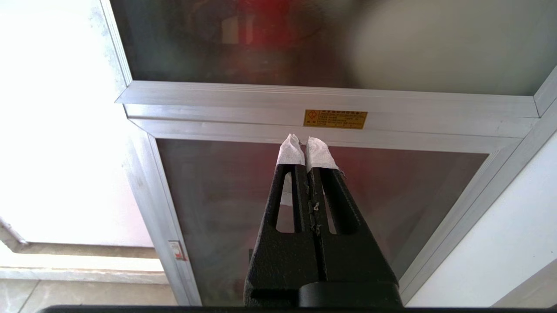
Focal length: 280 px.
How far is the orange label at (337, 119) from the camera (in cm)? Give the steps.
True span ≈ 8.7 cm
Edge pixels: (304, 118), (365, 120)
Span in pixels = √((365 − 304)² + (120 − 118)²) = 61 px
Depth = focal length × true span / span in pixels = 280 × 8.7 / 61 = 39.9 cm
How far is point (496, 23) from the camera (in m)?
0.321
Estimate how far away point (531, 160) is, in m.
0.448
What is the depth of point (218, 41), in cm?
33.3
